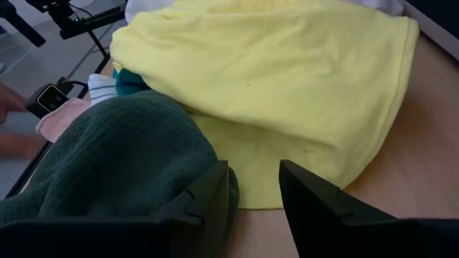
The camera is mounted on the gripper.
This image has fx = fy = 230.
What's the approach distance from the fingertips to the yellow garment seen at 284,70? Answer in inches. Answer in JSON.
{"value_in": 4.4}

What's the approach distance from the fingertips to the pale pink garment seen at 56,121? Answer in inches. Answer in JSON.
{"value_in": 9.2}

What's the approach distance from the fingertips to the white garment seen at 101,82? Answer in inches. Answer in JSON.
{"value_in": 9.1}

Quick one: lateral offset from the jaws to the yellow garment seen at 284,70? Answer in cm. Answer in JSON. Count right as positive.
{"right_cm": 3.5}

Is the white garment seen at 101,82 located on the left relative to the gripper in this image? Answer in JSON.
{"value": true}

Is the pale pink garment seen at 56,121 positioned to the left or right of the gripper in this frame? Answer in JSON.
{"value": "left"}

